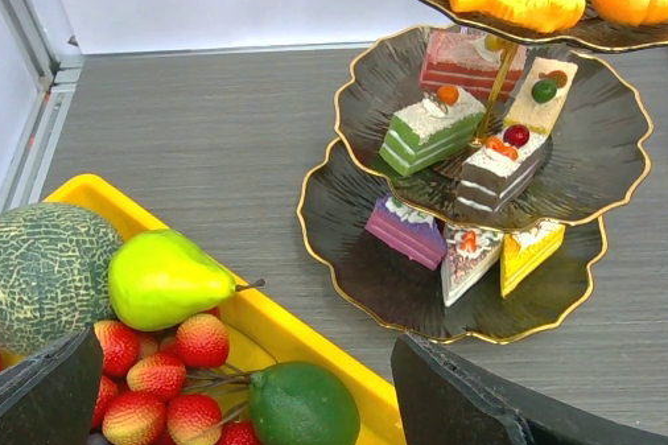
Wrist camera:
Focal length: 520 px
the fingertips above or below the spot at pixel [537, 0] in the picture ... below
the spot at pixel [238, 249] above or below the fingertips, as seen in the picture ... above
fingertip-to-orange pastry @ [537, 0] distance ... 0.201 m
